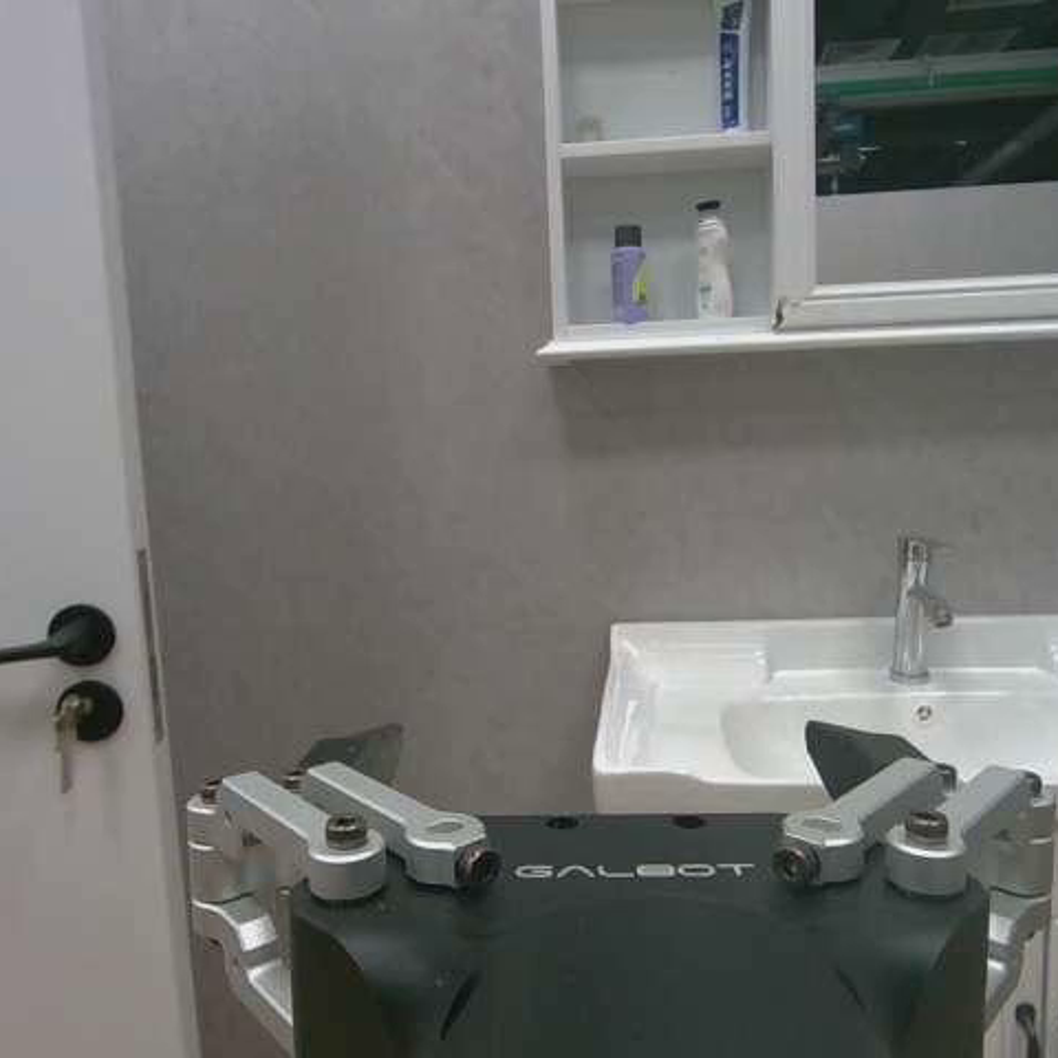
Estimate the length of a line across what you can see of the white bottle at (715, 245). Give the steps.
Physical span ≈ 14.3 cm
Edge pixels: (715, 201), (715, 318)
Apparent span = 318 - 201 = 117 px
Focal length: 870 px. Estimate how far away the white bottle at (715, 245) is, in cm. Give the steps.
Depth = focal length * physical span / apparent span = 870 * 14.3 / 117 = 106.3 cm
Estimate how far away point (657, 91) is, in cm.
112.3
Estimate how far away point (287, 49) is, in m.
1.16
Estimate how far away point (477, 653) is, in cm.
123.6
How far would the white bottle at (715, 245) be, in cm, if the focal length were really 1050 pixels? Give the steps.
Depth = focal length * physical span / apparent span = 1050 * 14.3 / 117 = 128.3 cm
